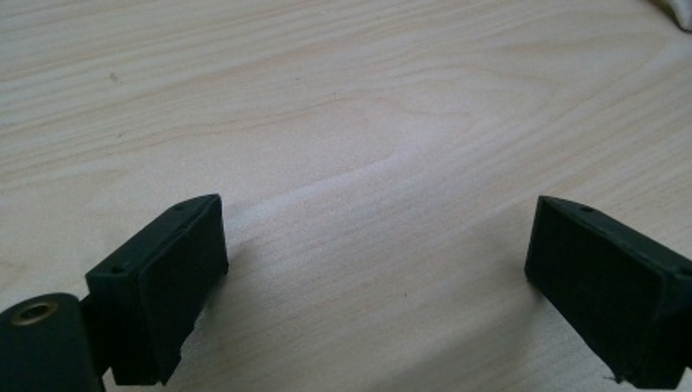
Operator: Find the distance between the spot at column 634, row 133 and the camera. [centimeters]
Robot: ~12.5 centimeters
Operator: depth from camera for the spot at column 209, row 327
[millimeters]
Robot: ~96 millimeters
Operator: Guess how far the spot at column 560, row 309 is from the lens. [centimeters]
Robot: ~7.9 centimeters
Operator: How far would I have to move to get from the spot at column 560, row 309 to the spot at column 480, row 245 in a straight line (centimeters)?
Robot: ~3.1 centimeters
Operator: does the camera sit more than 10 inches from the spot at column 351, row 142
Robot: no
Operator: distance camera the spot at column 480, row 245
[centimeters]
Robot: ~10.7 centimeters
